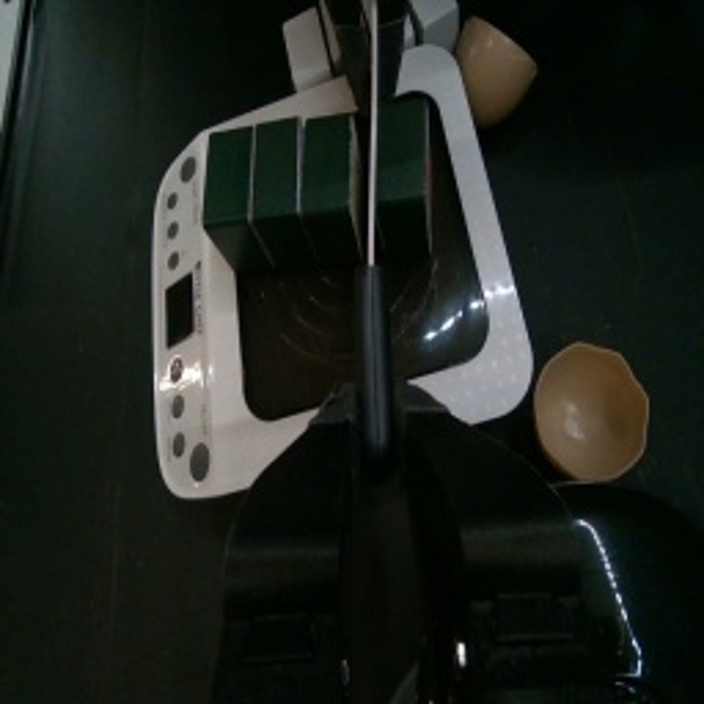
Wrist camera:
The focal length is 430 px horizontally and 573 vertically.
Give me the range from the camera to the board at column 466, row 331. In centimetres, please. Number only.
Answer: 21.1
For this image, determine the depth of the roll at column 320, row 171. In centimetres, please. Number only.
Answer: 20.2
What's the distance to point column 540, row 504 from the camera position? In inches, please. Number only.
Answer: 3.0
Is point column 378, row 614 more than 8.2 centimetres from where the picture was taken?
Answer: Yes
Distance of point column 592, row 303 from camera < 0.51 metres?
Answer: Yes
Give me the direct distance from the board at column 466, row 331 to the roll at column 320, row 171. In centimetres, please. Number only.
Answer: 9.0
